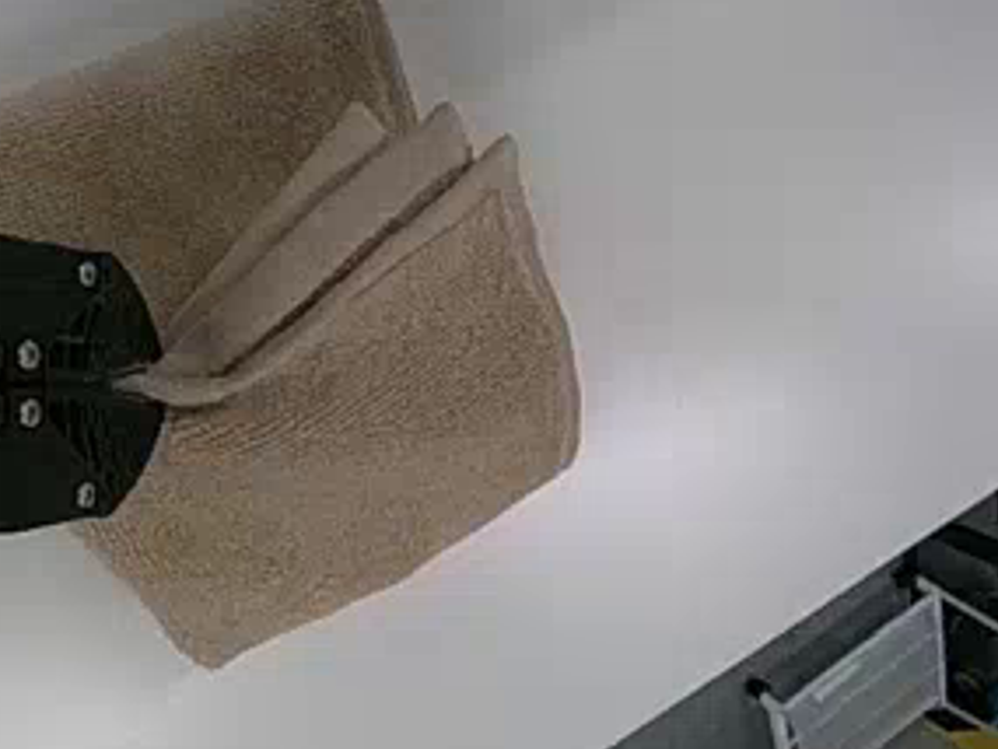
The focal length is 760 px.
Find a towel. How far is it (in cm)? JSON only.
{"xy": [316, 232], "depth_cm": 26.6}
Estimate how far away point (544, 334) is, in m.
0.317
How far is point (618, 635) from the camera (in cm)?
42.3
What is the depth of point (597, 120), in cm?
33.8
